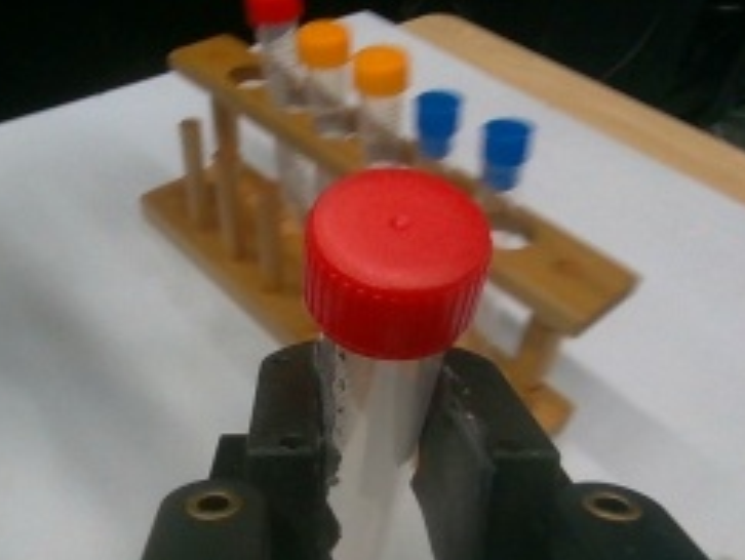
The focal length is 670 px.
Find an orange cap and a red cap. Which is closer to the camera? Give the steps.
Orange cap: pixel (383, 60), depth ≈ 23.6 cm
Red cap: pixel (395, 232), depth ≈ 6.2 cm
Depths: 6.2 < 23.6
Answer: red cap
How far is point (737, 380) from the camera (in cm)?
30.7
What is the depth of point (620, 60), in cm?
137.0
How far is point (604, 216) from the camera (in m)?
0.387
